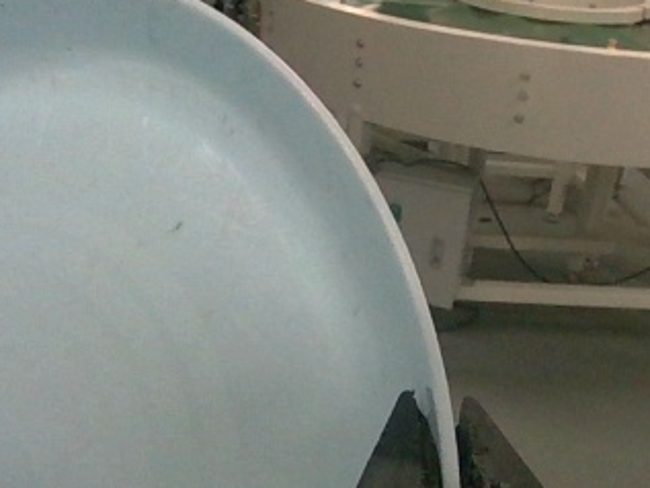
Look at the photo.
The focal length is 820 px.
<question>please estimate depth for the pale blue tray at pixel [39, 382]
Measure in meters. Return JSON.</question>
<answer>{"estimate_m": 0.134}</answer>
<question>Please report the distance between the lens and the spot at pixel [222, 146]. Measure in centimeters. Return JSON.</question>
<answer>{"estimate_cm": 12.8}</answer>
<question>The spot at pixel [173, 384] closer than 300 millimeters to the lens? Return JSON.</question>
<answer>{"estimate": true}</answer>
